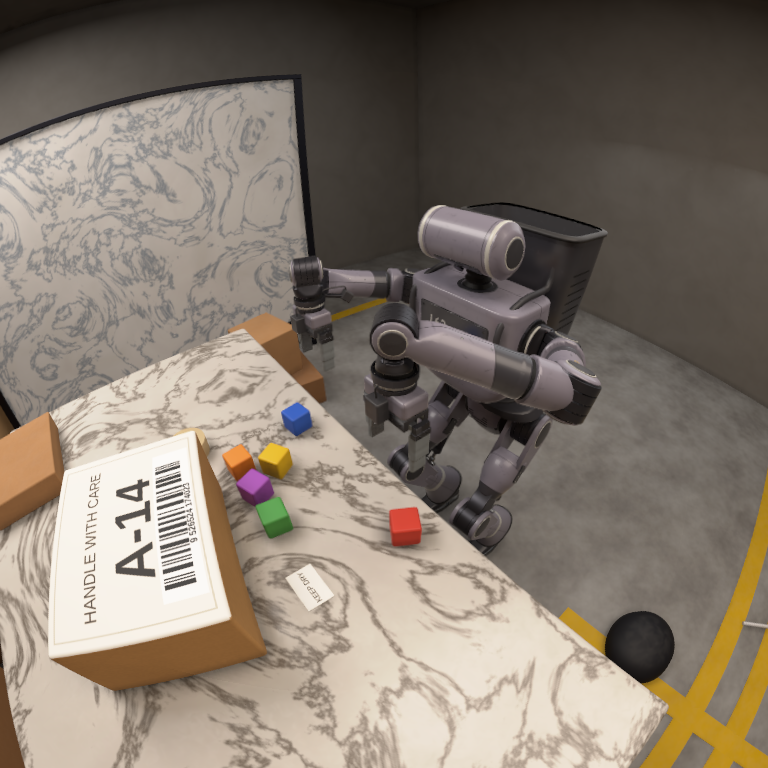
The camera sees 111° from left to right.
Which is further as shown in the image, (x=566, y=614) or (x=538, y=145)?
(x=538, y=145)

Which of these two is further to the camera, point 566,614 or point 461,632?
point 566,614

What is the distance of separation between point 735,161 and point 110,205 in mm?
3912

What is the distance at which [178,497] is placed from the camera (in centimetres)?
62.8

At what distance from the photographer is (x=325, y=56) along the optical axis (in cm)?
283.4

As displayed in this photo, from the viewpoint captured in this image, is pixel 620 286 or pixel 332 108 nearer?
pixel 620 286

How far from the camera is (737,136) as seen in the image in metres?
1.546

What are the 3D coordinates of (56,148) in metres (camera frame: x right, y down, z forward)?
(-1.643, -1.181, 1.255)

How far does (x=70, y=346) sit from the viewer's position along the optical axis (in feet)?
5.850

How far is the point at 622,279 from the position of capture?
112.08 inches

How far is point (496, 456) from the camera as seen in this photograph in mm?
1179

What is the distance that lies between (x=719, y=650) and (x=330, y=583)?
1.642 metres

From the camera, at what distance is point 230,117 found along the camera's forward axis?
5.811 ft

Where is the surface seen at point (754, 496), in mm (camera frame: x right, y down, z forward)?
(2120, 644, 1502)

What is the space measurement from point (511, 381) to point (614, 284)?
3.131 metres

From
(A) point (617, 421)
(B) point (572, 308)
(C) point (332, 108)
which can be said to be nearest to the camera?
(B) point (572, 308)

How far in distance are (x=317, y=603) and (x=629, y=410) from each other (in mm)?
2266

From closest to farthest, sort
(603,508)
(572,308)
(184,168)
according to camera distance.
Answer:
(572,308) < (603,508) < (184,168)

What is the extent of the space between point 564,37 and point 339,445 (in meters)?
3.585

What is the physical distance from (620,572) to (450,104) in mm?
4242

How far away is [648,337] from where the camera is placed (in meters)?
2.840

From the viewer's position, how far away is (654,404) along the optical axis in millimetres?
2204

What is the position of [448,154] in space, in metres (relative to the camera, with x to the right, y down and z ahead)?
(0.692, -2.463, 3.737)
